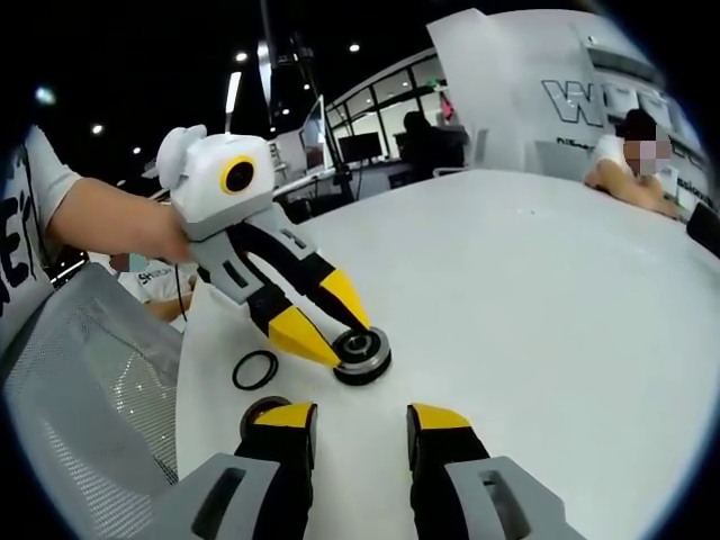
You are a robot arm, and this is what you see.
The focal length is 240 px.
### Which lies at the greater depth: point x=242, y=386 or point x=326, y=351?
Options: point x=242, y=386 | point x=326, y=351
point x=242, y=386

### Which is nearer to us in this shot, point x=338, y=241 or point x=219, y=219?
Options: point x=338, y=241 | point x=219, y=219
point x=219, y=219

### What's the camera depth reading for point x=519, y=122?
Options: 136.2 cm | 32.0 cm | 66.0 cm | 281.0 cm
136.2 cm

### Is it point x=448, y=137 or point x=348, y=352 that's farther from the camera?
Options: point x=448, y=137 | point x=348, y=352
point x=448, y=137

